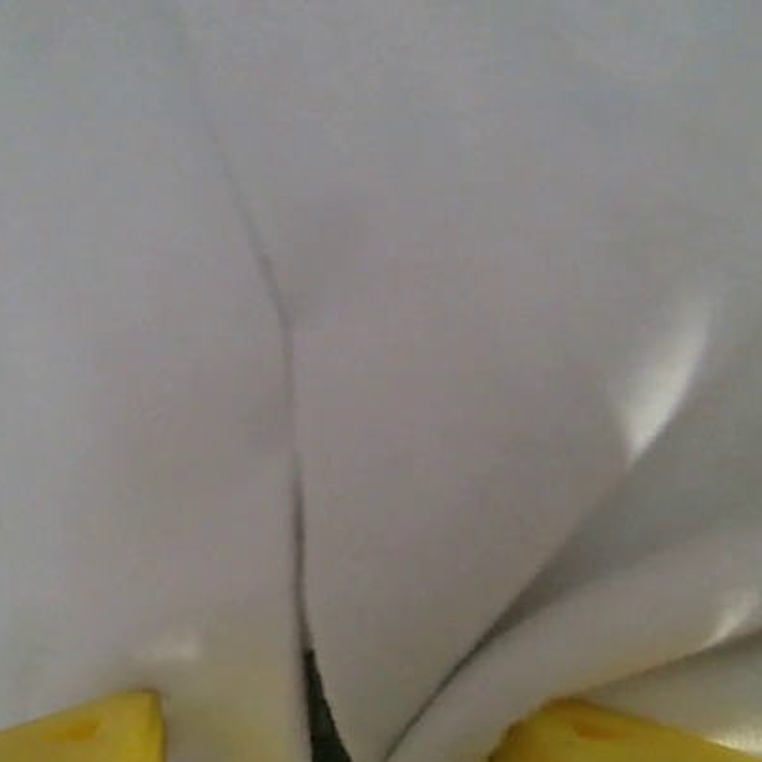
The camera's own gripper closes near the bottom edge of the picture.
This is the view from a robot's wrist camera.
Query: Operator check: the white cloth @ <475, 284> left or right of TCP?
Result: right
